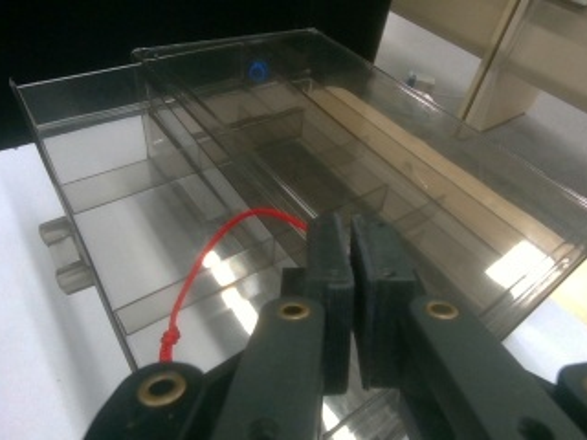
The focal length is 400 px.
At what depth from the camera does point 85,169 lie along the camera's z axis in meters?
0.310

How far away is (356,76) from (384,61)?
6.215ft

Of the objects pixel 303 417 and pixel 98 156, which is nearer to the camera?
pixel 303 417

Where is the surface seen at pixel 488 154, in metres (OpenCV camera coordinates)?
(0.108, -0.036, 0.216)

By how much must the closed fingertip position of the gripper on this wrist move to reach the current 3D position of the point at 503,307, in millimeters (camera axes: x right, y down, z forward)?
(58, 21, 20)

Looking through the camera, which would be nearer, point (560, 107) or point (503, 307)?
point (503, 307)

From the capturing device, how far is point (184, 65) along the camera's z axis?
0.820 feet

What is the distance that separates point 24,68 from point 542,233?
2.882 ft

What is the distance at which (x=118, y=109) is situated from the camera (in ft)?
0.828

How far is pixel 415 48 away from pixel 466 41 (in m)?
0.748

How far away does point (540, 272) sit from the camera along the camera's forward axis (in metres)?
0.146

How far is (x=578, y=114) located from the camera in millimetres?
1876

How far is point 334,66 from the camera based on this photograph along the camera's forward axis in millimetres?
289

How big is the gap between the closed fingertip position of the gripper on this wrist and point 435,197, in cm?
15.8

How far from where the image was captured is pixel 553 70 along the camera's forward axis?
125.0 cm

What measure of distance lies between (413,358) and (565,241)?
0.130 meters

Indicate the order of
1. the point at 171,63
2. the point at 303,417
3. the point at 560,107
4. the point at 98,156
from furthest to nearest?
the point at 560,107
the point at 98,156
the point at 171,63
the point at 303,417

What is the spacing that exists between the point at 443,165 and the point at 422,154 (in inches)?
0.62

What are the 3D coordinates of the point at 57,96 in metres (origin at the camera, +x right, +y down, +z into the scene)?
(-0.132, -0.069, 0.226)

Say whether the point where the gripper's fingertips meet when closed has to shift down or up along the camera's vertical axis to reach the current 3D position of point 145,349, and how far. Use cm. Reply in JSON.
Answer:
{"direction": "down", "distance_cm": 6.1}

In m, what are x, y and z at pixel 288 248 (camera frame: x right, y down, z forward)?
(-0.002, 0.012, 0.169)

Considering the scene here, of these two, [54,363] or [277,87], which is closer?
[54,363]

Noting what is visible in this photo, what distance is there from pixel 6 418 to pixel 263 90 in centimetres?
24.2

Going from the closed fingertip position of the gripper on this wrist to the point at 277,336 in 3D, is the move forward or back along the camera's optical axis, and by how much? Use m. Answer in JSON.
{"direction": "back", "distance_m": 0.047}

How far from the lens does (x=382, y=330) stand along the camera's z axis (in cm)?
7.7

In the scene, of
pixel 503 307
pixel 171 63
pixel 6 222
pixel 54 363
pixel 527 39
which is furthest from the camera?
pixel 527 39

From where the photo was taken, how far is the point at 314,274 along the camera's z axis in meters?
0.080
